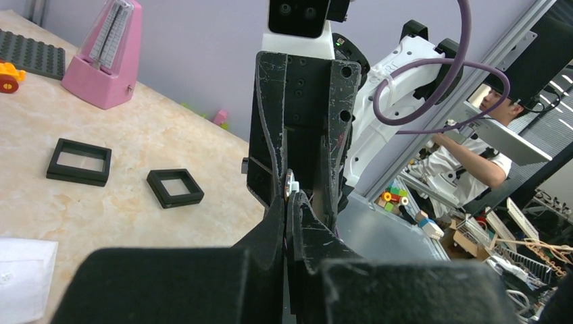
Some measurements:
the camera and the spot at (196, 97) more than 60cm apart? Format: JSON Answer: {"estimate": true}
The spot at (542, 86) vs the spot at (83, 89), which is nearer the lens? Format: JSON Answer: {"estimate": "spot at (83, 89)"}
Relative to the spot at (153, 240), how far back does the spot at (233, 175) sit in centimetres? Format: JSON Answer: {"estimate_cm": 23.4}
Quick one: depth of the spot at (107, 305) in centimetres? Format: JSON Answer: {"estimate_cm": 3.0}
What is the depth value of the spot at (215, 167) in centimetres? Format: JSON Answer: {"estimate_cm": 62.4}
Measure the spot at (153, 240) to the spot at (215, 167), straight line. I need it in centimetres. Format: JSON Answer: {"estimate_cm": 24.5}
